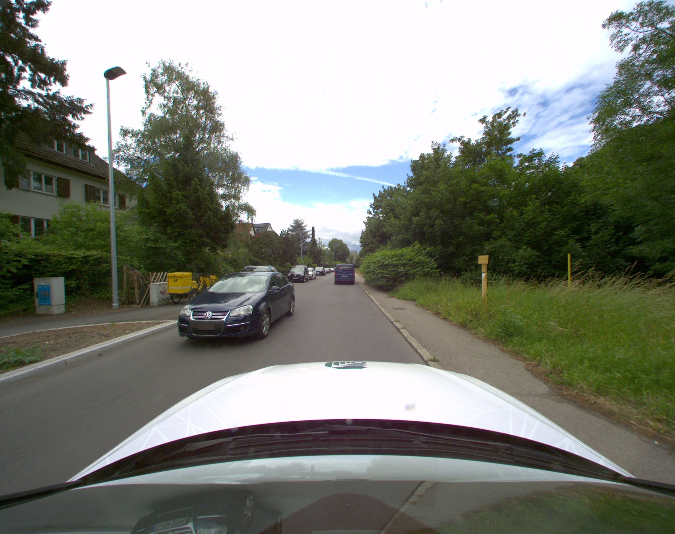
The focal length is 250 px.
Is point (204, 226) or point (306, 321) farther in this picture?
point (204, 226)

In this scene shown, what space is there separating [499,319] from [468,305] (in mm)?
1016

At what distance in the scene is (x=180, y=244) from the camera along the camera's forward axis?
1233cm

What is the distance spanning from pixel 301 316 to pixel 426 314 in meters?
3.85

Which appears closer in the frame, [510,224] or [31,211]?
[510,224]

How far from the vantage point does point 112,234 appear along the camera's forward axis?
1031 cm

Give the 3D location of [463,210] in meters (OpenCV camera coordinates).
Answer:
(7.83, -3.48, 16.27)

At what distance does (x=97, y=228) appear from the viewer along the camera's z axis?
30.9ft

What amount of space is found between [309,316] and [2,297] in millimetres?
9220

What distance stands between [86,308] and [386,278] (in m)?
12.5

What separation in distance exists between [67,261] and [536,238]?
742 inches

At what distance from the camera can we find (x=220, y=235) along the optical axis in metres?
13.4

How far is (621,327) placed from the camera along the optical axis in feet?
12.0

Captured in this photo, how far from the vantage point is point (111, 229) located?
345 inches

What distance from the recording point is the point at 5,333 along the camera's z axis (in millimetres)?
5803

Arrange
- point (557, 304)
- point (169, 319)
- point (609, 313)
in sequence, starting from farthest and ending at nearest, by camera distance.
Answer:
1. point (169, 319)
2. point (557, 304)
3. point (609, 313)

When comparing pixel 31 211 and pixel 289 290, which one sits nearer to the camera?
pixel 289 290

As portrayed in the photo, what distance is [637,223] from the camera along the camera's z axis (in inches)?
380

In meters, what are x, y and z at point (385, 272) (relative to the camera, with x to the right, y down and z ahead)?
(2.36, 0.35, 13.87)

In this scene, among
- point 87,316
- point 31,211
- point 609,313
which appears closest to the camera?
point 609,313

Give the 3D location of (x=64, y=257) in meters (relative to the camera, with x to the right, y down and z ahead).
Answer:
(-9.40, -0.27, 8.54)

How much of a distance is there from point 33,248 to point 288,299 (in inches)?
389

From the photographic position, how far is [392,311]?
27.6 ft
